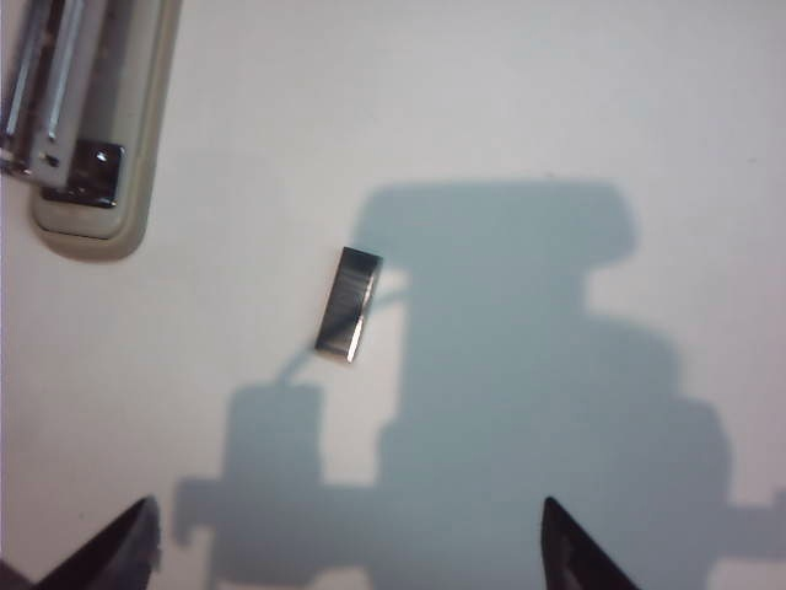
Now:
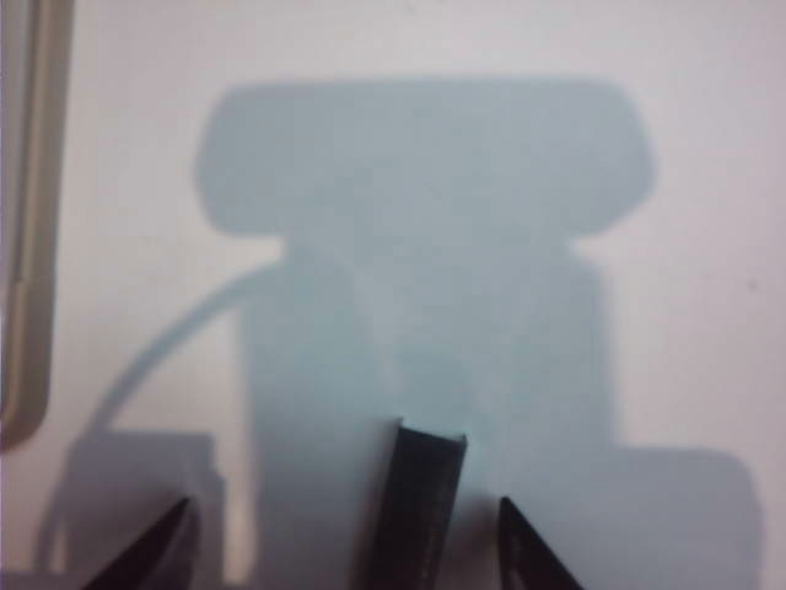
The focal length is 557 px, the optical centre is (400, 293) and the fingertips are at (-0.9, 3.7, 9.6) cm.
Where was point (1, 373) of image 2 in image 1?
[124, 206]
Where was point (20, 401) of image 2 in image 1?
[128, 229]
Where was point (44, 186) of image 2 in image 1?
[159, 103]
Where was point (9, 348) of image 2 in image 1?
[129, 193]
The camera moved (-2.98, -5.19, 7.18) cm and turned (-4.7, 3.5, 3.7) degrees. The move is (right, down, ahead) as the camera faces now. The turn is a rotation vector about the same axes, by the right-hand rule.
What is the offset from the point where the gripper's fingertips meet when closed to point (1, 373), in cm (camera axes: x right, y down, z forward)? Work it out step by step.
In image 1: (124, 206)
Lens distortion: small
Corrected for the turn = (124, 206) rotated by (4.7, -3.5, -3.7) degrees = (69, 175)
Parallax in y = 175 - 373 = -198 px
Pixels from centre = 175 - 293 = -118 px
Depth = (focal length · move down - pixels from centre · move ahead) / parallax = (557 · (-5.19) - (-118) · 7.18) / (-198) = (-2890.83 - (-847.24)) / (-198) = -2043.59 / (-198) = 10.3 cm
Right of the camera = (x - centre x) · depth / focal length = (1 - 400) · 10.3 / 557 = -7.4 cm
Down from the camera = (y - centre y) · depth / focal length = (373 - 293) · 10.3 / 557 = 1.5 cm
From the fingertips = (right, down, depth) - fingertips = (-7.4, 1.5, 10.3) - (-0.9, 3.7, 9.6) = (-6.5, -2.2, 0.7) cm
Is that point where the fingertips would close? no
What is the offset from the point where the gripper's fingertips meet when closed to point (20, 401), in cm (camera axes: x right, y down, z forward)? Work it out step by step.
In image 1: (128, 229)
Lens distortion: small
Corrected for the turn = (128, 229) rotated by (4.7, -3.5, -3.7) degrees = (76, 199)
Parallax in y = 199 - 401 = -202 px
Pixels from centre = 199 - 293 = -94 px
Depth = (focal length · move down - pixels from centre · move ahead) / parallax = (557 · (-5.19) - (-94) · 7.18) / (-202) = (-2890.83 - (-674.92)) / (-202) = -2215.91 / (-202) = 11.0 cm
Right of the camera = (x - centre x) · depth / focal length = (20 - 400) · 11.0 / 557 = -7.5 cm
Down from the camera = (y - centre y) · depth / focal length = (401 - 293) · 11.0 / 557 = 2.1 cm
From the fingertips = (right, down, depth) - fingertips = (-7.5, 2.1, 11.0) - (-0.9, 3.7, 9.6) = (-6.6, -1.6, 1.4) cm
Is that point where the fingertips would close? no
